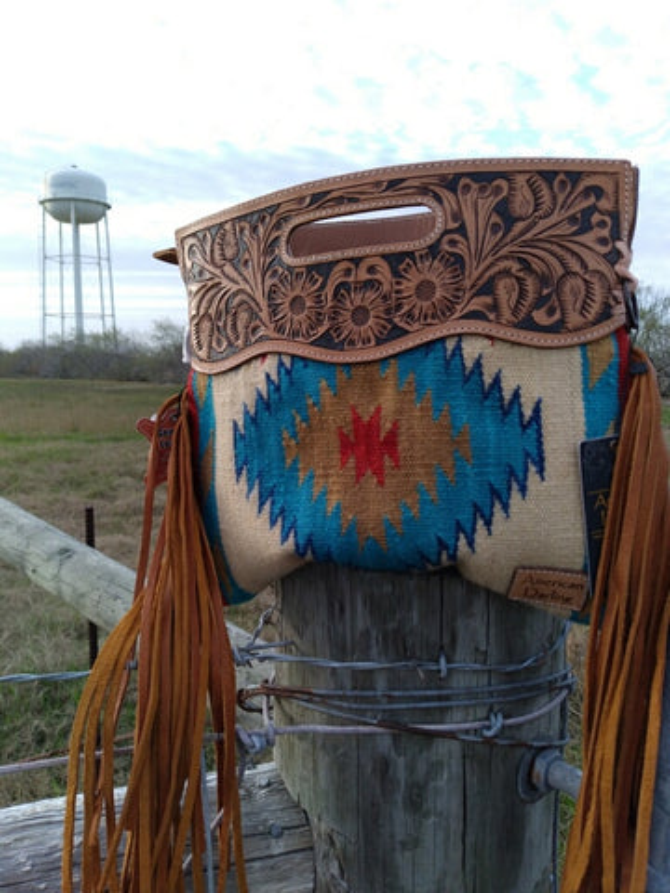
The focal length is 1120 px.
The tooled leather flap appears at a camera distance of 68.0cm.
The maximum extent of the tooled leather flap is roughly 27.0cm.
